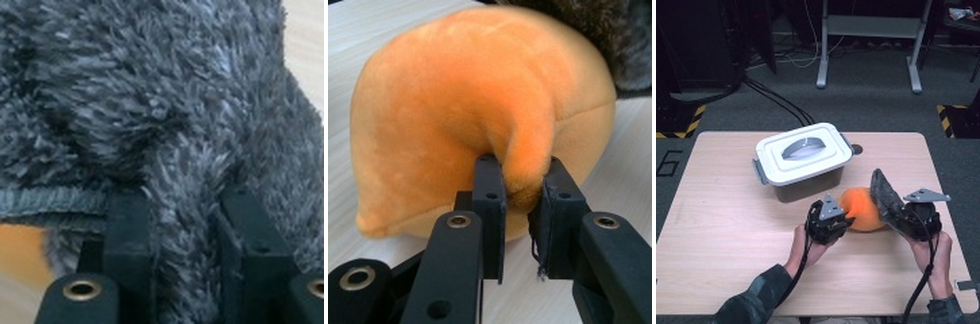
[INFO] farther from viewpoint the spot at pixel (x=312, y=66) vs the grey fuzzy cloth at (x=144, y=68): the spot at pixel (x=312, y=66)
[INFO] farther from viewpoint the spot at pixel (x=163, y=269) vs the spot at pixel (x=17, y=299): the spot at pixel (x=17, y=299)
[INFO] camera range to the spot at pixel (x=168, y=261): 8 cm
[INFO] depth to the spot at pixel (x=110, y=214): 9 cm
